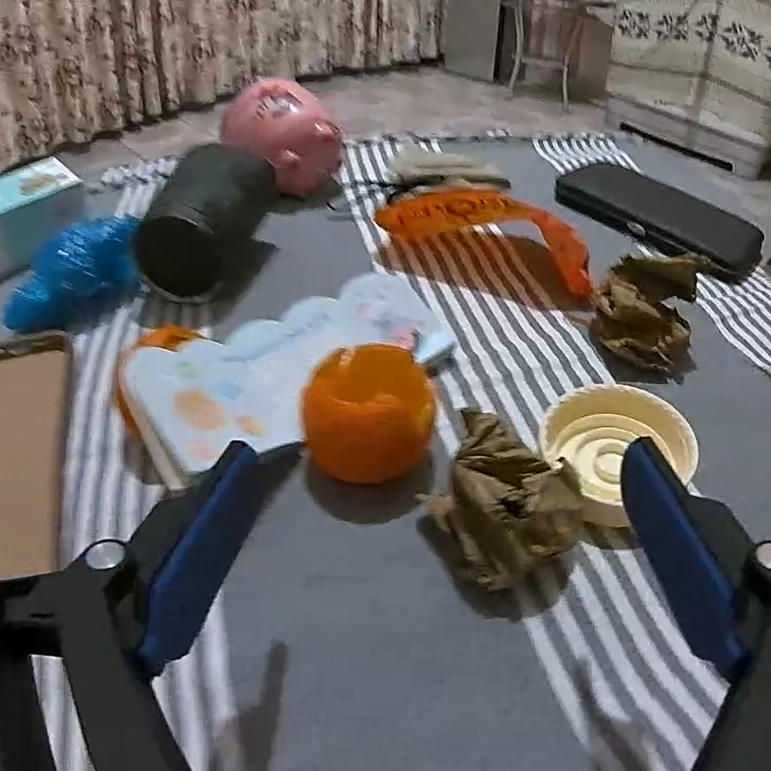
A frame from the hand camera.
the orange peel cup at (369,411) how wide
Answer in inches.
1.8 inches
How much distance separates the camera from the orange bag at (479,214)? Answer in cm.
31.0 centimetres
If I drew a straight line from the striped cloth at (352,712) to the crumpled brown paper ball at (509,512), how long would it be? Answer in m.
0.074 metres
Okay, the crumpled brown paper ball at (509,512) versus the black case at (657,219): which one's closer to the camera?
The crumpled brown paper ball
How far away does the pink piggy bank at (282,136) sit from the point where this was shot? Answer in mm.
334 millimetres
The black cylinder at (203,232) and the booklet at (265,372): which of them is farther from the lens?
The black cylinder
